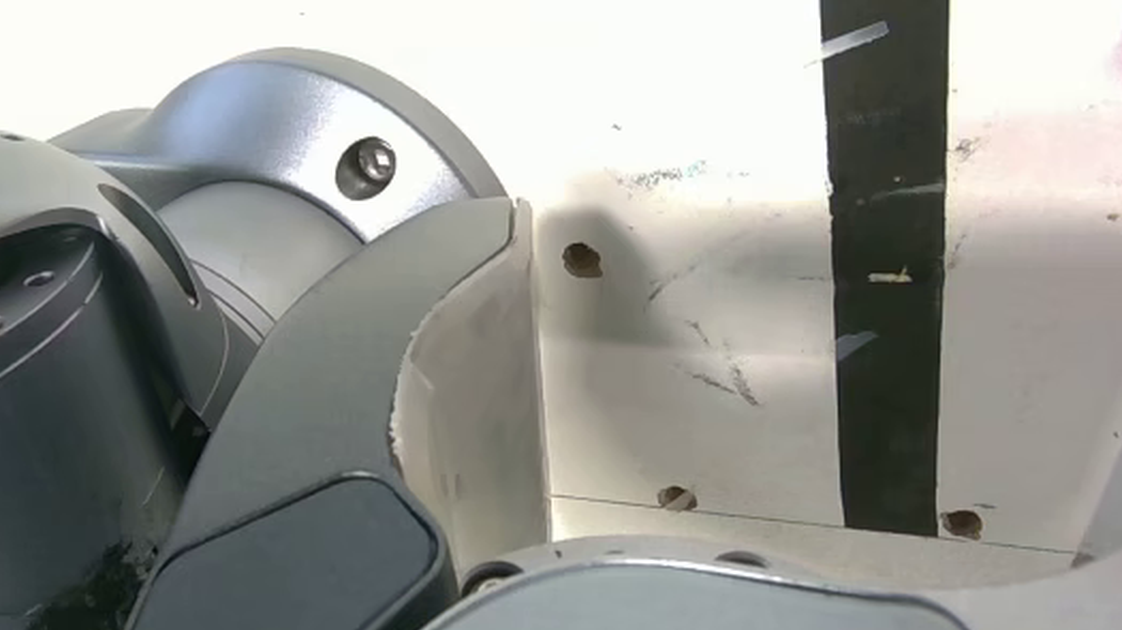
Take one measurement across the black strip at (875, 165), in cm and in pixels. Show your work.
True size ≈ 2.0 cm
Endpoints: (828, 165), (945, 167)
Apparent size = √((945 − 828)² + (167 − 165)²) = 117 px
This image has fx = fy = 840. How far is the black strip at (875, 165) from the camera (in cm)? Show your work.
Distance from the camera = focal length × true size / apparent size = 840 × 2.0 / 117 = 14.4 cm
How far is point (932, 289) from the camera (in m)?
0.162
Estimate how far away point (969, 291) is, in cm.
16.0
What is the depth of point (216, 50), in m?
0.192
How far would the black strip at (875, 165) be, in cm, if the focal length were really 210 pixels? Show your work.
Distance from the camera = focal length × true size / apparent size = 210 × 2.0 / 117 = 3.6 cm
